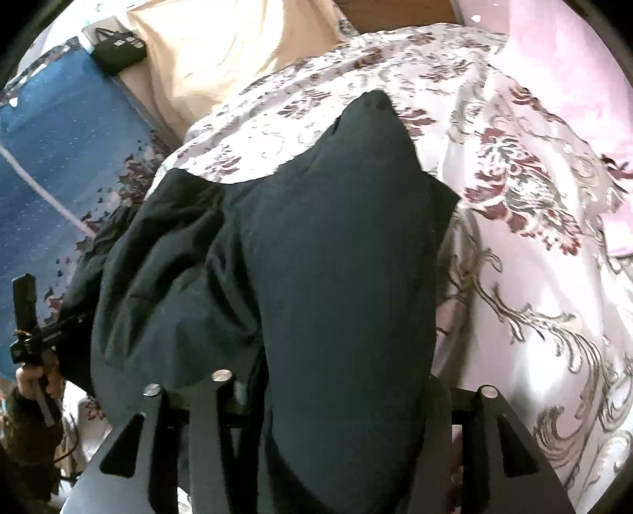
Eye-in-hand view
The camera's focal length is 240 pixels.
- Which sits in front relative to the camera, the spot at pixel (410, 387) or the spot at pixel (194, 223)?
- the spot at pixel (410, 387)
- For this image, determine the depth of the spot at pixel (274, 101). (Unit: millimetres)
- 584 millimeters
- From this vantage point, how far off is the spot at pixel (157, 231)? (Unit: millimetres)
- 201 millimeters
